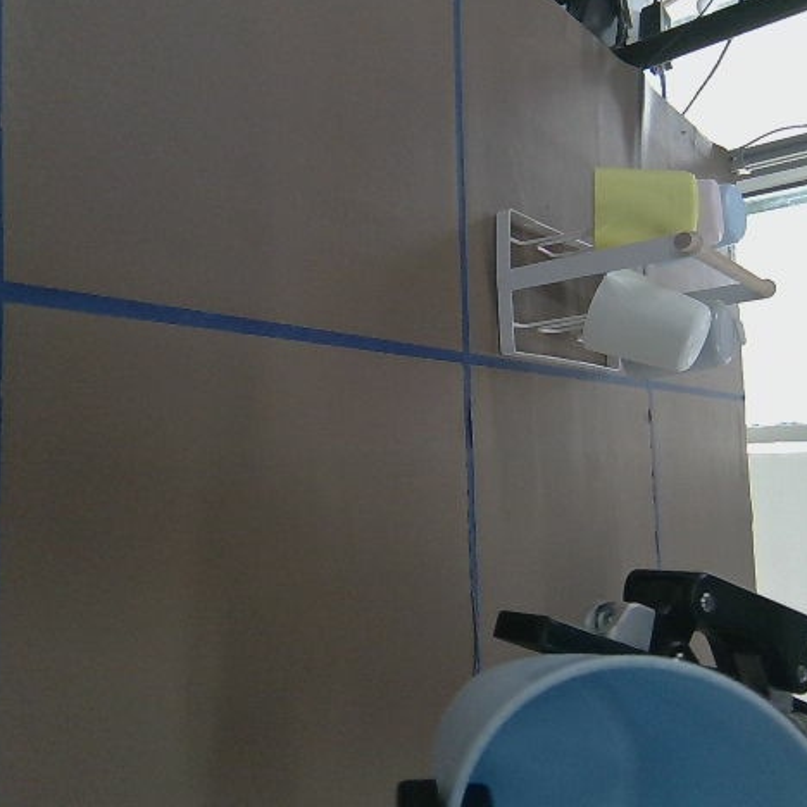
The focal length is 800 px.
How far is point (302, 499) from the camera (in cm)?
51.5
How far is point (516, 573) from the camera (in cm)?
71.2
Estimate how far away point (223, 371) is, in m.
0.472
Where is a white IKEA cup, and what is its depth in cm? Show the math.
Position in the image: (645, 323)
Edge pixels: (592, 301), (698, 350)
Span in the image = √((698 - 592)² + (350 - 301)²) = 117 px
True span ≈ 9.2 cm
Distance from the camera = focal length · true span / span in the image = 800 · 9.2 / 117 = 62.9 cm
